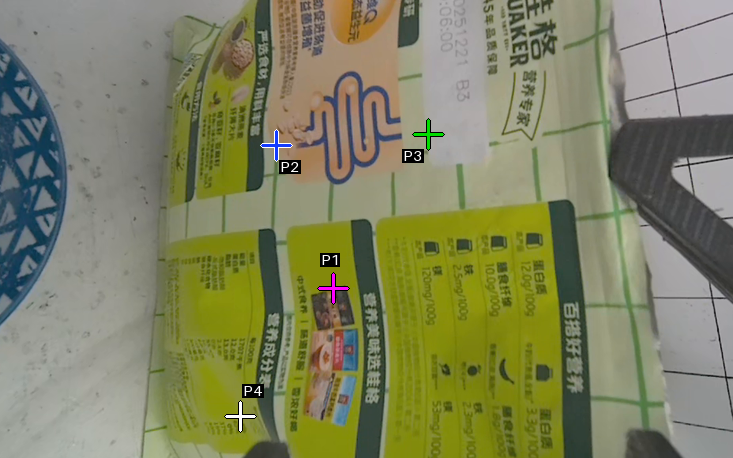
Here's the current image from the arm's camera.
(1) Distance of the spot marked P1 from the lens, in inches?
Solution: The z-distance from the camera to the spot marked P1 is 6.5 in.
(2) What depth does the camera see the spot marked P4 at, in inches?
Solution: The scene depth at the spot marked P4 is 7.6 in.
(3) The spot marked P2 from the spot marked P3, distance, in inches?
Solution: The straight-line distance between the spot marked P2 and the spot marked P3 is 2.2 in.
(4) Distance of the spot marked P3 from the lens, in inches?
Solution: Along the camera's viewing axis, the spot marked P3 is 5.9 in out.
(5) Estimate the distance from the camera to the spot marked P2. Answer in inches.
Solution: Looking through the camera, the spot marked P2 is about 7.1 in away.
